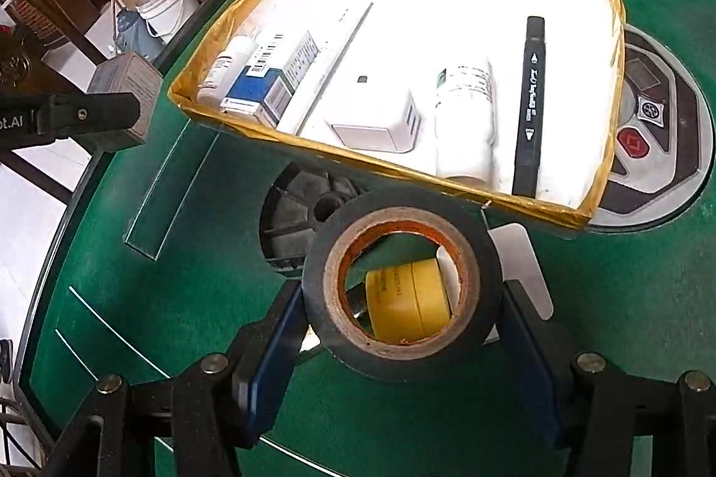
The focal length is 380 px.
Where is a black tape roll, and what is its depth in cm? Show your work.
Pixel: (389, 210)
Edge pixels: (317, 333), (487, 230)
Size in pixels = sqrt((487 - 317)^2 + (333 - 230)^2) = 199 px
Real size ≈ 6.1 cm
Distance = focal length * real size / size in pixels = 380 * 6.1 / 199 = 11.6 cm
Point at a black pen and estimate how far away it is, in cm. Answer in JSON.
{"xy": [534, 56], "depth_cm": 22.0}
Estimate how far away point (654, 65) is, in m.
0.23
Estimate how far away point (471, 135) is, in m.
0.19
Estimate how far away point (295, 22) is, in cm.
30.4
